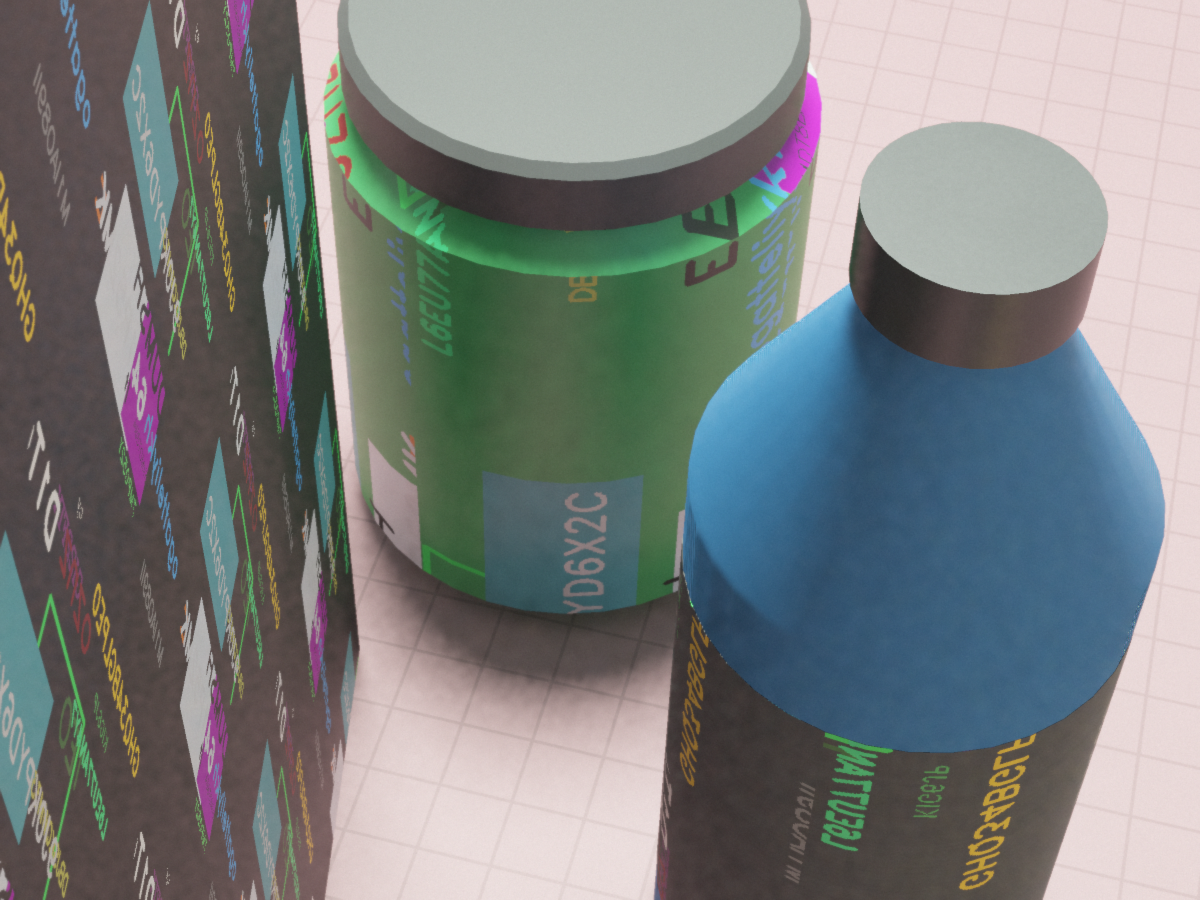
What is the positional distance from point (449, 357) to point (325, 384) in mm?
29

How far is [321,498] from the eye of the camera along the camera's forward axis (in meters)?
0.379

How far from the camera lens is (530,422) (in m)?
0.404

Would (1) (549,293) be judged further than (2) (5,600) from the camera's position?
Yes

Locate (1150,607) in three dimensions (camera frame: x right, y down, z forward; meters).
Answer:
(0.109, 0.031, 0.458)

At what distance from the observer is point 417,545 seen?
0.448 meters

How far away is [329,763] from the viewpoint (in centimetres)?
40.8

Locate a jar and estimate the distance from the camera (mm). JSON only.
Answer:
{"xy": [559, 269], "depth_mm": 376}

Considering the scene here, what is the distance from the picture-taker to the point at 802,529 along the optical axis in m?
0.299

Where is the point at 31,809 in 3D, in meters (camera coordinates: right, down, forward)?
(-0.049, 0.031, 0.201)

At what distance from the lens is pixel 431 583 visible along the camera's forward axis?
458mm

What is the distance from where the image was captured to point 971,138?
0.941ft

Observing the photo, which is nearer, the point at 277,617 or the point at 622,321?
the point at 277,617

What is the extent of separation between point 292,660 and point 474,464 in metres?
0.073

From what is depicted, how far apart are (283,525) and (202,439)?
2.70 inches

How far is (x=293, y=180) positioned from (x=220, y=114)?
2.33 inches

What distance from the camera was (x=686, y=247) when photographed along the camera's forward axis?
1.242 ft

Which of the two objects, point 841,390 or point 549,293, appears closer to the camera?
point 841,390
